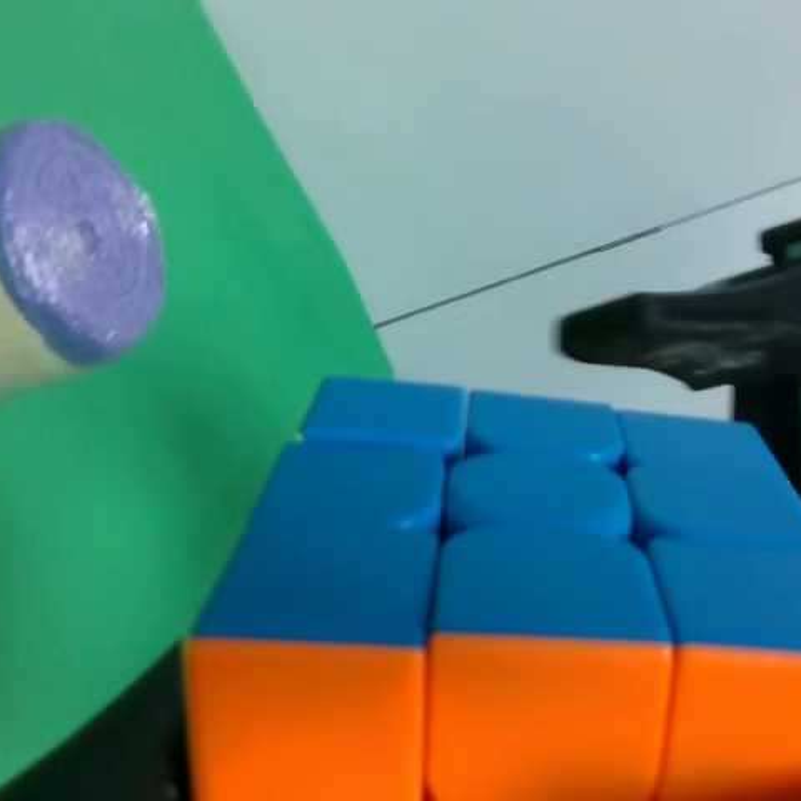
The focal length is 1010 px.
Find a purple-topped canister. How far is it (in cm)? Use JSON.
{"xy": [45, 232], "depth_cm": 25.0}
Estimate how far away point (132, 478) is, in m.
0.44
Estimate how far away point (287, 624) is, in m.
0.07
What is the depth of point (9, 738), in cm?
34.0
